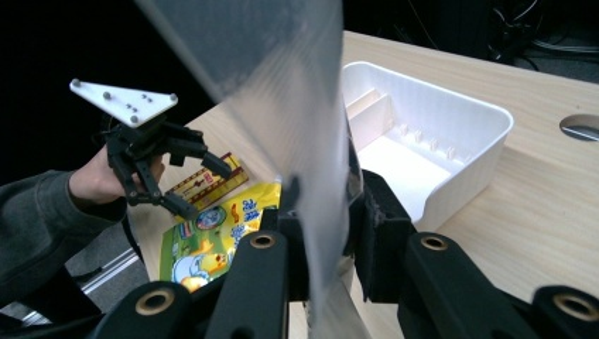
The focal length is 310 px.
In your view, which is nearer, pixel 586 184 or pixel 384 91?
pixel 586 184

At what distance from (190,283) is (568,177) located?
1.403 feet

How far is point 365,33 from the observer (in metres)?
1.637

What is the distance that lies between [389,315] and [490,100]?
0.337m

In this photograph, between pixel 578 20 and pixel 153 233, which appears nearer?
pixel 153 233

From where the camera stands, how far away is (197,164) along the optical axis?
54.4 centimetres

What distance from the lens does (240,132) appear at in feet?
1.875

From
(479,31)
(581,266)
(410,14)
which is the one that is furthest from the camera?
(410,14)

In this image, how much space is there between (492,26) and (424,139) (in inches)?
51.09

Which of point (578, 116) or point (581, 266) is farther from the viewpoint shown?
point (578, 116)

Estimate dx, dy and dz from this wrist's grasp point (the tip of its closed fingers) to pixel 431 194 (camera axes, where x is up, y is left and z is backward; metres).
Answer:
(-0.014, -0.101, -0.142)

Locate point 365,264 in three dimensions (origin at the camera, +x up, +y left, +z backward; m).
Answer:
(-0.026, -0.018, -0.082)

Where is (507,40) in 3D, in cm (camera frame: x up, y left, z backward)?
(60.6, -97.7, -142.7)

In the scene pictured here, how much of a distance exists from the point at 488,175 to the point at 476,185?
0.017m

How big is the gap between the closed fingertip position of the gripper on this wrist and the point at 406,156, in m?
0.324

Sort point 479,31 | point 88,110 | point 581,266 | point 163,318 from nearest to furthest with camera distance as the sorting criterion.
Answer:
point 163,318, point 581,266, point 88,110, point 479,31

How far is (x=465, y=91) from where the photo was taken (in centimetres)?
46.5

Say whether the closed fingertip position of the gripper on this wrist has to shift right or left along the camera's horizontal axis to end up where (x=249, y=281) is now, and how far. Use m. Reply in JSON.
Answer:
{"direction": "left", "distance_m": 0.018}

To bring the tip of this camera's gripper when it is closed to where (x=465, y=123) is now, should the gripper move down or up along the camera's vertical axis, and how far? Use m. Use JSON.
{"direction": "up", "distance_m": 0.056}

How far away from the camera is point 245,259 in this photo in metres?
0.063

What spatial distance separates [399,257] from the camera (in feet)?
0.248

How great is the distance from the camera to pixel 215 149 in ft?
1.830

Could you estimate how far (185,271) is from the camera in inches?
14.23

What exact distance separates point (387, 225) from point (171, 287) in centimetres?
4.9

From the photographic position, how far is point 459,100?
32.3 cm

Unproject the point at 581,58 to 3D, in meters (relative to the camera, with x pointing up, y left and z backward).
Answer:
(0.500, -1.271, -1.377)

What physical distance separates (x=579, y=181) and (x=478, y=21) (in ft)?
4.201
